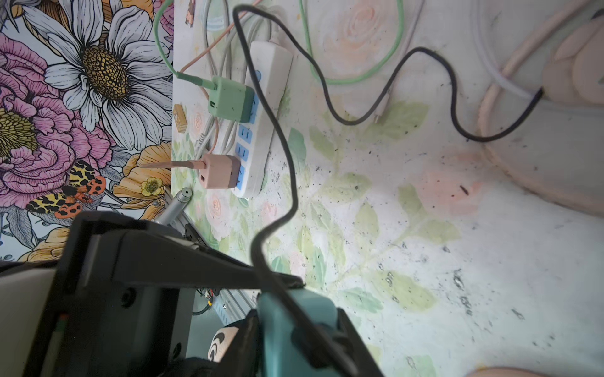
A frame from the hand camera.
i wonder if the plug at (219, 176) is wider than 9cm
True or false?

False.

